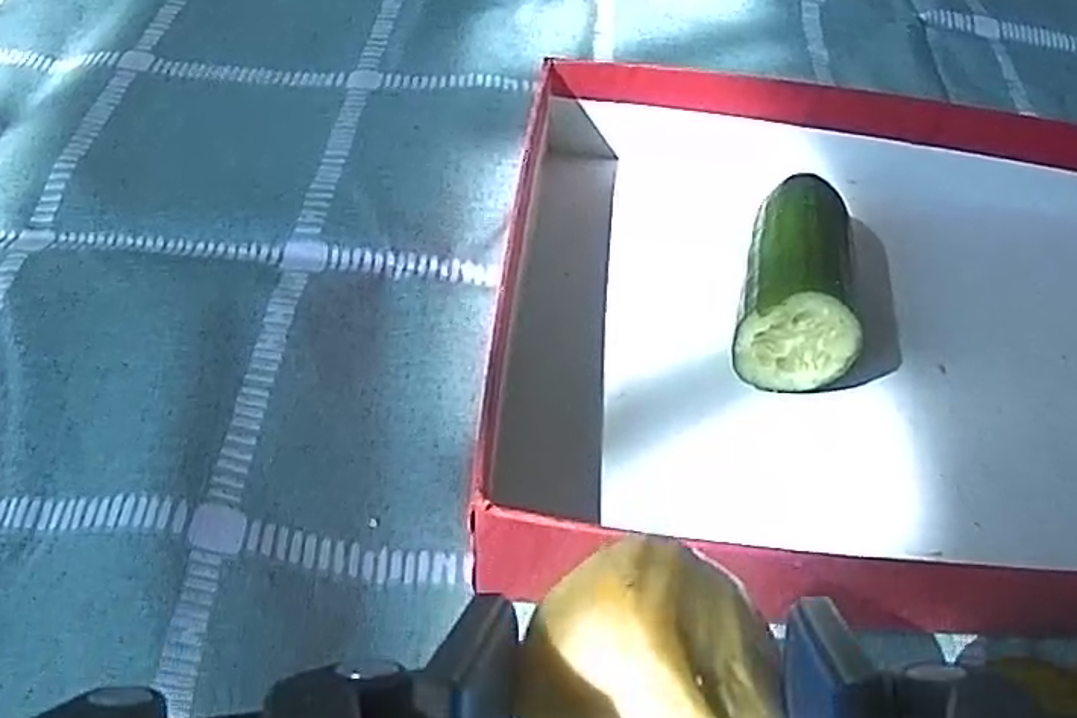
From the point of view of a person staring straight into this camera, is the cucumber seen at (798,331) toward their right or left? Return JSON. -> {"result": "left"}
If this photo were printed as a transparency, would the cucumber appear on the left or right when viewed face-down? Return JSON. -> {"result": "left"}
